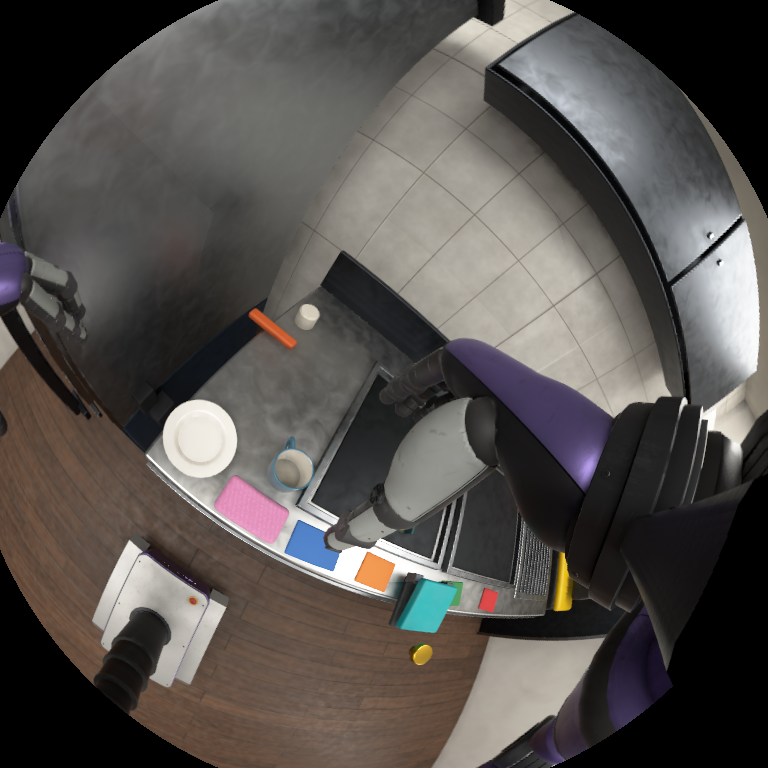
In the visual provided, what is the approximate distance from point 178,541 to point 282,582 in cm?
61.9

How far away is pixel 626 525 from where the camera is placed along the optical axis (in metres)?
0.040

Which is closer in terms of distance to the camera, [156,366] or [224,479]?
[224,479]

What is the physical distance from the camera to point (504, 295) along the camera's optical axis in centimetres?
111.5

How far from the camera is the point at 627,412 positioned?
0.209 feet

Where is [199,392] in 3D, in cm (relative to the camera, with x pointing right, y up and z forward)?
(-44.6, -2.1, 49.6)

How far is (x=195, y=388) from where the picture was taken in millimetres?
1013

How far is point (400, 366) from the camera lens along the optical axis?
3.199 ft

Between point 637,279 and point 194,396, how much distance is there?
5.429 ft

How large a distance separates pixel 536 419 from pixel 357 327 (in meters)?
0.893

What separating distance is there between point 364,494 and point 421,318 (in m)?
0.624

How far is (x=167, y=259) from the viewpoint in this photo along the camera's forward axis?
0.383m

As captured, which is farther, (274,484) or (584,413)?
(274,484)

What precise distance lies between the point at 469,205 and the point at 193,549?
2163mm

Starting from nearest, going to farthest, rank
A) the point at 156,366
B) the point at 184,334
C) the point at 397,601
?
the point at 397,601, the point at 156,366, the point at 184,334

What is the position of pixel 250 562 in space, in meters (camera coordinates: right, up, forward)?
(-0.728, -0.973, 0.997)

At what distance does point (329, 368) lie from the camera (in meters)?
0.770

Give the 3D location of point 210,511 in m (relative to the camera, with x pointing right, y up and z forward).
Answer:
(-0.367, -0.269, 0.396)

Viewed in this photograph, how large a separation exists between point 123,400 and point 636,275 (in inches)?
77.89

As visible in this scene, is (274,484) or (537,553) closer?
(274,484)

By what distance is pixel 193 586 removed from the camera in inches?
23.85

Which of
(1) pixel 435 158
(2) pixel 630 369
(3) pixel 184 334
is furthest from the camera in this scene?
(2) pixel 630 369

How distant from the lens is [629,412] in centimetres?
6.3
